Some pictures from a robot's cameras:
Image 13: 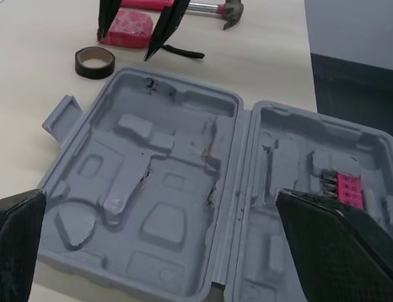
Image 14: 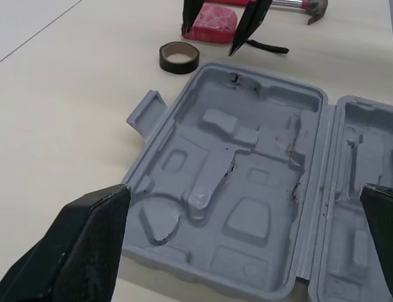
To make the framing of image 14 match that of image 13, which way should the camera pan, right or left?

right

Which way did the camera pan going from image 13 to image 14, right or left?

left

